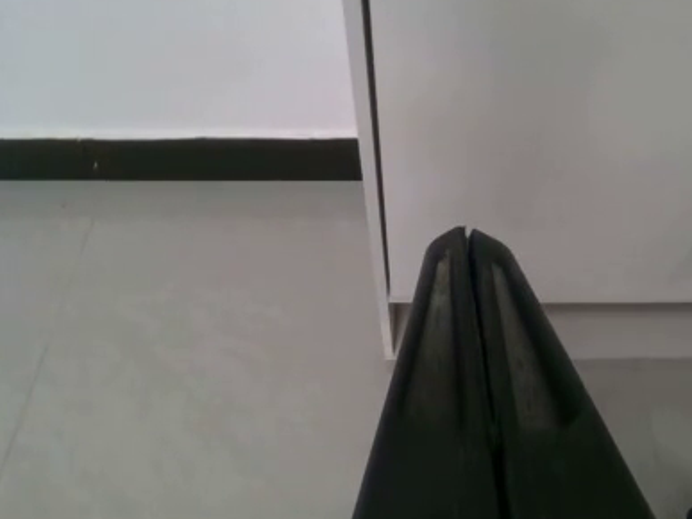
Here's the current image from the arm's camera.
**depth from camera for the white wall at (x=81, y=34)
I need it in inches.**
20.9 in

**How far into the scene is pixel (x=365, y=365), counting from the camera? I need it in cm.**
52.4 cm

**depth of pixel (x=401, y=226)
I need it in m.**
0.355 m

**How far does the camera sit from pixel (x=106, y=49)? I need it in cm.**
53.9 cm

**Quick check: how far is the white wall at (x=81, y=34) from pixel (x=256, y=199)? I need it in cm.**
21.1 cm

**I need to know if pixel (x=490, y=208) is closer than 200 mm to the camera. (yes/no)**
no

